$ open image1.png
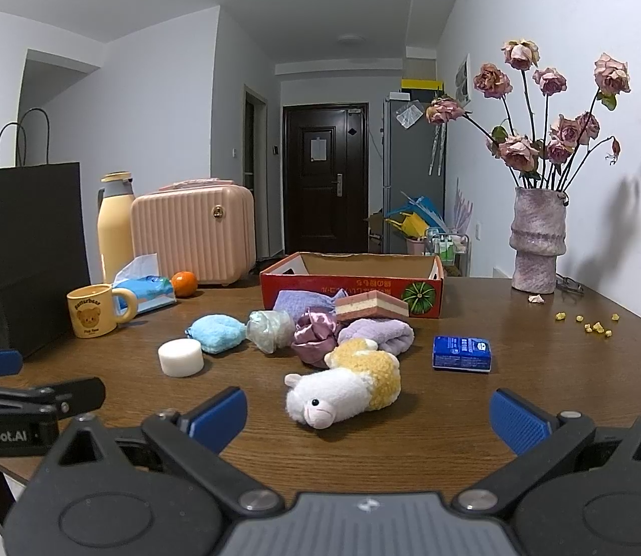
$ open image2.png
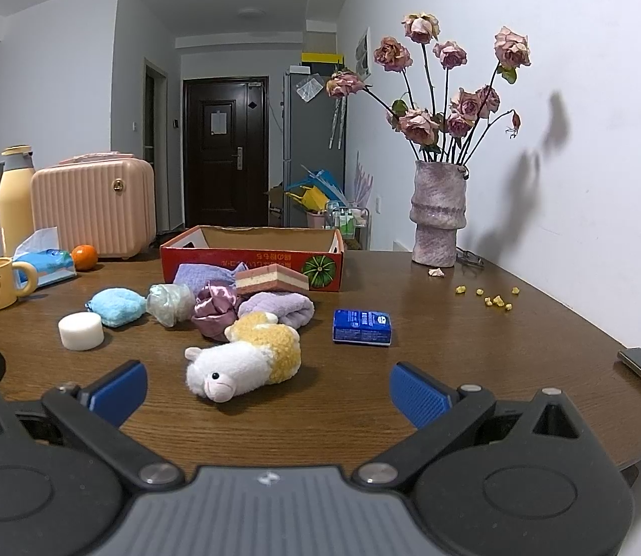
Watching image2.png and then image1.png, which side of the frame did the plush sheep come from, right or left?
Left.
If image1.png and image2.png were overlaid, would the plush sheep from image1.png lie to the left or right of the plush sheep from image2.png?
Right.
